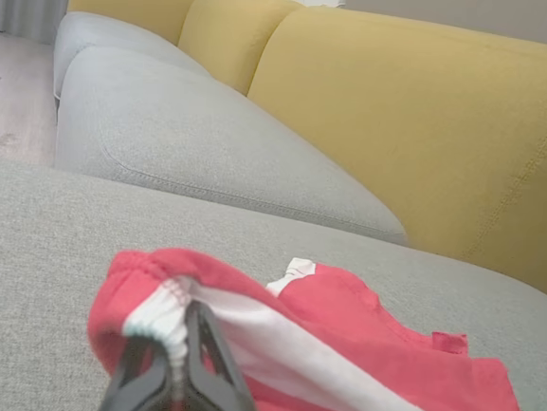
| shallower of point (211, 223) and point (216, 5) | Point (211, 223) |
| farthest of point (484, 13) and point (452, 148) | Point (484, 13) |
| point (490, 5) distance from lens | 137 cm |
| depth of point (500, 182) | 82 cm |
| point (138, 152) observed depth | 65 cm |
| spatial distance point (211, 223) to point (490, 5) | 124 cm |
| dist point (216, 5) to point (484, 13) | 129 cm |
